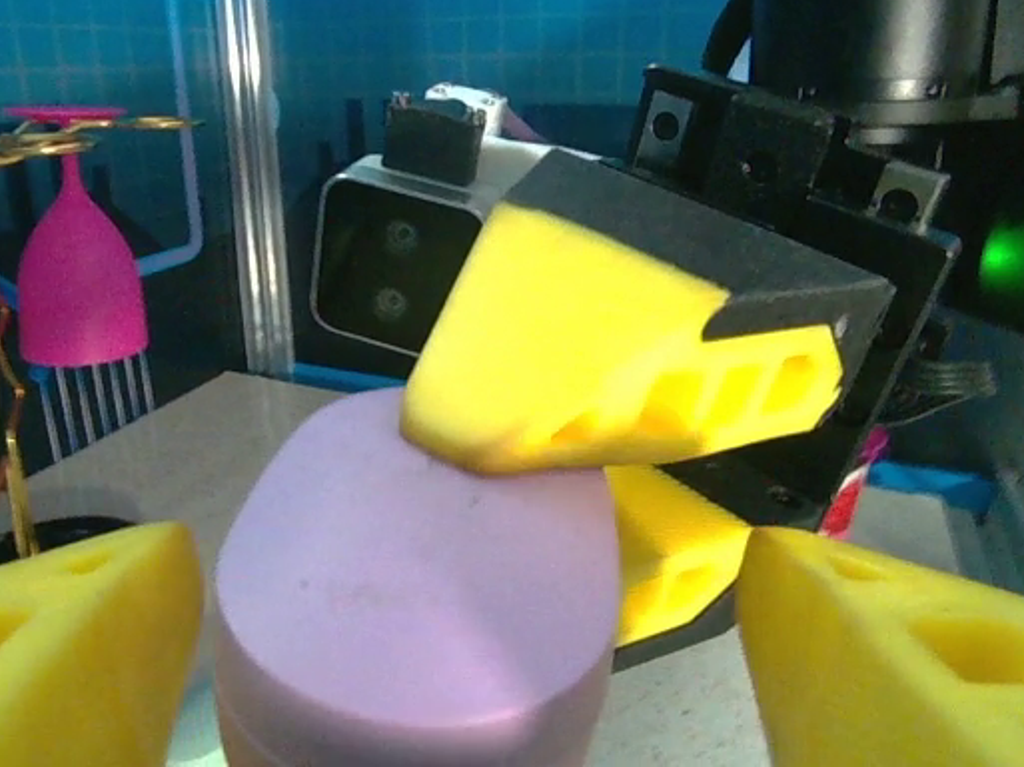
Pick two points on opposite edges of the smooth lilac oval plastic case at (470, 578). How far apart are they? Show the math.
True size ≈ 3.7 cm
Edges: (214, 578), (619, 578)
Apparent size = 619 − 214 = 405 px
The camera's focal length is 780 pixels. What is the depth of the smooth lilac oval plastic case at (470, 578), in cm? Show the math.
Depth = focal length × true size ÷ apparent size = 780 × 3.7 ÷ 405 = 7.1 cm
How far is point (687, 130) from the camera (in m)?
0.153
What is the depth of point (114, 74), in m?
0.707
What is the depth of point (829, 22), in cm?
18.7
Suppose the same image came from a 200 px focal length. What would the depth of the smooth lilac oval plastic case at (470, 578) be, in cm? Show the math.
Depth = focal length × true size ÷ apparent size = 200 × 3.7 ÷ 405 = 1.8 cm
